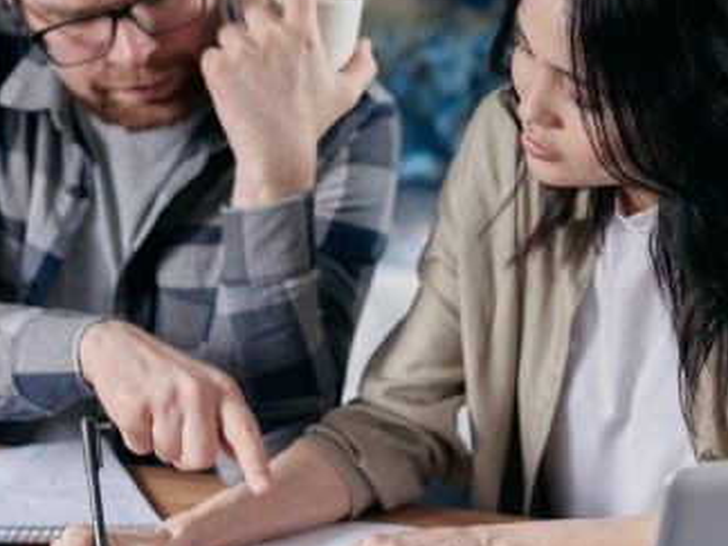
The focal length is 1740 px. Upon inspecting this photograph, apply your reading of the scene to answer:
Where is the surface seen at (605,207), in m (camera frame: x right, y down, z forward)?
(0.23, -0.06, 1.64)

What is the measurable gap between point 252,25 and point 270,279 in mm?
263

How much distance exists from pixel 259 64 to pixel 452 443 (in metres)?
0.43

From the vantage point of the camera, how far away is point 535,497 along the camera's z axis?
1732 millimetres

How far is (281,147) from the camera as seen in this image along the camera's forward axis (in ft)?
5.81

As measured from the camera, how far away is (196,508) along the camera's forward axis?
149cm

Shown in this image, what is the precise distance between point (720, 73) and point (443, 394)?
0.46 m

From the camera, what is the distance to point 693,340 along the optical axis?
1542 mm

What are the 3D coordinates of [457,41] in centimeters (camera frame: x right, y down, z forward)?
(16, -41, 308)

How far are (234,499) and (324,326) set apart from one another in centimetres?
41

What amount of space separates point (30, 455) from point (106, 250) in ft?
1.04

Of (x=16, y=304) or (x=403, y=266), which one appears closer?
(x=16, y=304)

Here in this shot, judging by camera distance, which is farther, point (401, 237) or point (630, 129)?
point (401, 237)

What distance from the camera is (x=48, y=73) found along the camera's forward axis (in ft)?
6.13

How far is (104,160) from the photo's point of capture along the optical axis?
191 cm

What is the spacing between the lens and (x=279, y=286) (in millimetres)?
1771

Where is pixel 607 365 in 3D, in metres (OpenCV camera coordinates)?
(0.23, 0.09, 1.66)

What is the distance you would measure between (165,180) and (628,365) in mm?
551

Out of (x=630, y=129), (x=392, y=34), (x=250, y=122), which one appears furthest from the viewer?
(x=392, y=34)

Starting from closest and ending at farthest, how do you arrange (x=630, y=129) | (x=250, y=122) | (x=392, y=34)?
(x=630, y=129) → (x=250, y=122) → (x=392, y=34)

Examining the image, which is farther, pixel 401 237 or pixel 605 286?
pixel 401 237

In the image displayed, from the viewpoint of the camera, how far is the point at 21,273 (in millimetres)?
1929

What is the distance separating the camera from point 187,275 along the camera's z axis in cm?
189
